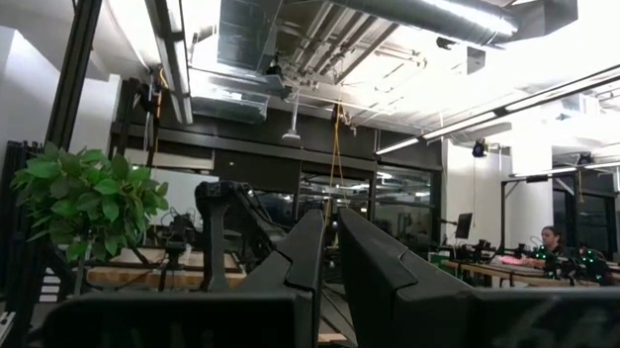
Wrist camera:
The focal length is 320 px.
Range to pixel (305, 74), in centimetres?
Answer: Depth: 389.9 centimetres.
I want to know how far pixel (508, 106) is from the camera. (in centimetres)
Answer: Pixel (508, 106) sits about 286.9 centimetres away.
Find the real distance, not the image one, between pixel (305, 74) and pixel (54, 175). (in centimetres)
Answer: 365.5 centimetres
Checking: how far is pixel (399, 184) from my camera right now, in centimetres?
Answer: About 528.3 centimetres.
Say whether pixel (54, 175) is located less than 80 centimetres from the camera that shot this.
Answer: Yes.
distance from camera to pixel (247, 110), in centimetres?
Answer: It's 447.4 centimetres away.
